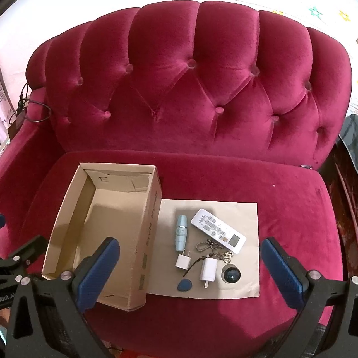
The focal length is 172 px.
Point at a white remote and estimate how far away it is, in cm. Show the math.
Location: (218, 234)
Endpoints: (194, 215), (242, 247)
Apparent span = sqrt((242 - 194)^2 + (247 - 215)^2) = 58 px
True span: about 13.2 cm
Depth = focal length * true span / apparent span = 172 * 13.2 / 58 = 39.1 cm
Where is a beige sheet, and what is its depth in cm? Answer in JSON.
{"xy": [239, 218], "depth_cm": 40.7}
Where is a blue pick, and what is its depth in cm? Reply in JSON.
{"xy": [184, 286], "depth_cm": 32.1}
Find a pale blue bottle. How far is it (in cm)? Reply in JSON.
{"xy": [181, 232], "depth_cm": 37.1}
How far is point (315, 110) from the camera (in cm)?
37.4
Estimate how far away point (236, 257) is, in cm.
35.9
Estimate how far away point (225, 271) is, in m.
0.324
